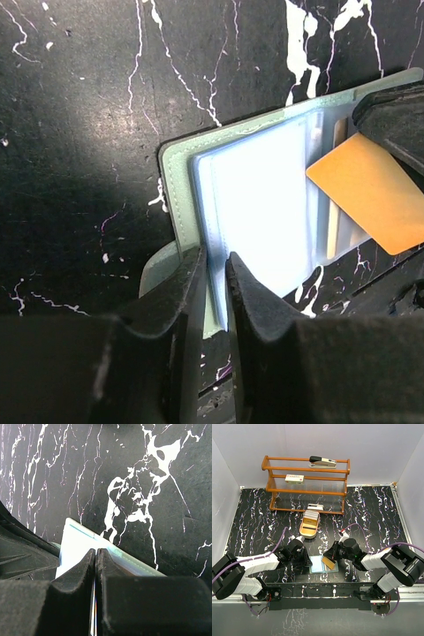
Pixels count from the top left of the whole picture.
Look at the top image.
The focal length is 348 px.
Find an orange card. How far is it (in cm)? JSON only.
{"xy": [374, 206], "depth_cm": 17.8}
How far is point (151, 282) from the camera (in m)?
0.14
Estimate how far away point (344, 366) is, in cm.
3.1
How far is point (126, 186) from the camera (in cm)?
12.3
